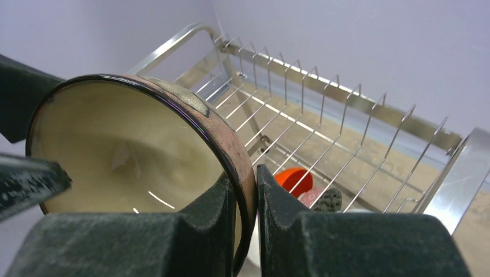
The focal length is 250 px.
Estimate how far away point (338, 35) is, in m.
0.554
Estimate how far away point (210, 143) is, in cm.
10.0
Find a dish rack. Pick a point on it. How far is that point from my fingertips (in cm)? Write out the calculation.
Where the fingertips would meet: at (247, 168), depth ≈ 15.0 cm
Dish rack: at (308, 124), depth ≈ 74.2 cm
Forward = object depth - fingertip depth = 74.2 - 15.0 = 59.2 cm
Right of the fingertips ≈ 17.6 cm
Down from the fingertips ≈ -7.0 cm
Distance = √(forward² + right² + down²) = √(59.2² + 17.6² + (-7.0)²) = 62.2 cm
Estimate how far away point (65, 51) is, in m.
0.553
